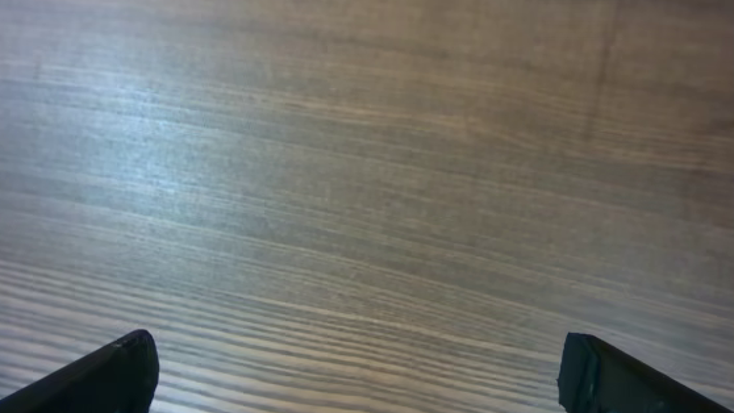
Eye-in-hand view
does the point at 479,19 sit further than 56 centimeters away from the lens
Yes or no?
No
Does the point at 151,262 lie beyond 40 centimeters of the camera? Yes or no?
No
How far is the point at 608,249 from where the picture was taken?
25.0 centimeters
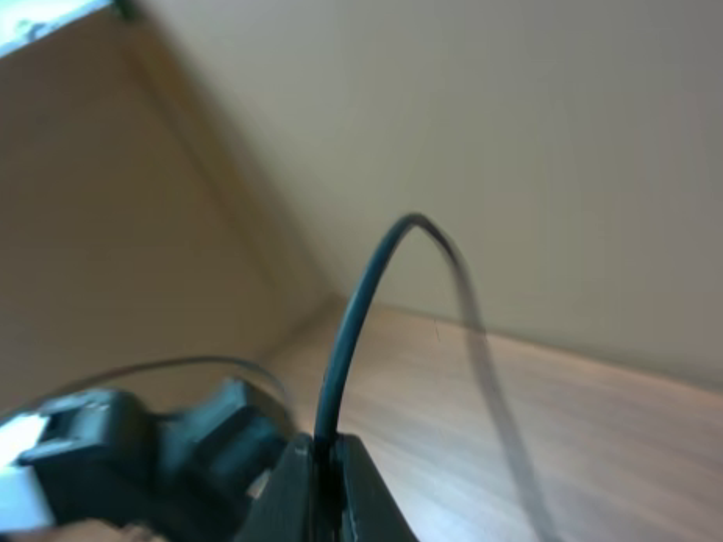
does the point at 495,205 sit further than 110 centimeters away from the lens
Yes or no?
No
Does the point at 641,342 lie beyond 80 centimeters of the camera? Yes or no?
No
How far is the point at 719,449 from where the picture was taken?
53.2 centimeters
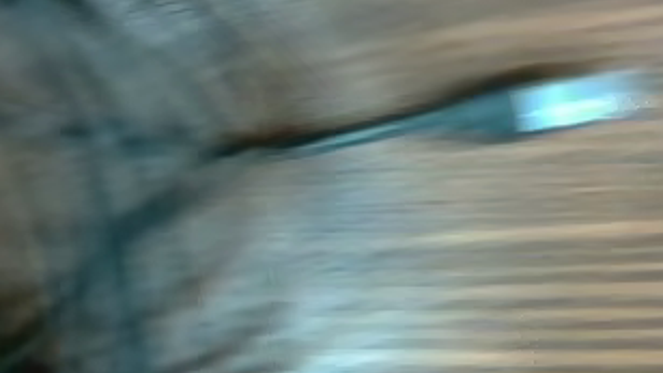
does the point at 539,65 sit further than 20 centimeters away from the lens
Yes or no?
No
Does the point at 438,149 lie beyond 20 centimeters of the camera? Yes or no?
No
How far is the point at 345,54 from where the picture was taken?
11.8 centimeters
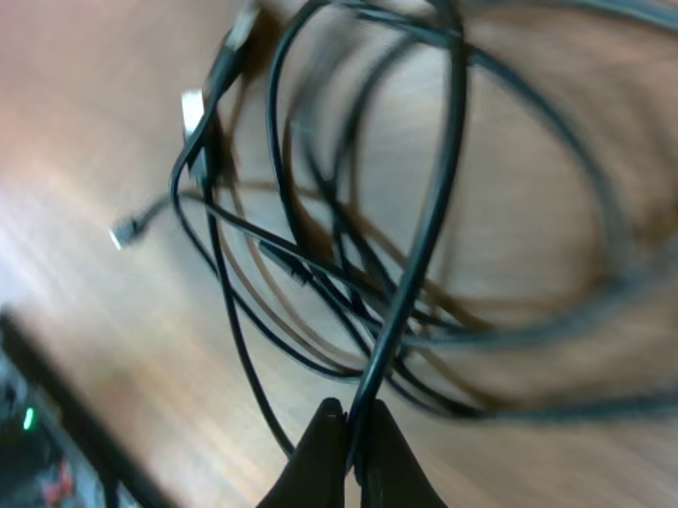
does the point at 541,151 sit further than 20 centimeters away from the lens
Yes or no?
No
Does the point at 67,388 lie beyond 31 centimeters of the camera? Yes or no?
Yes
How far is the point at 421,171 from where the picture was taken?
12.4 centimeters
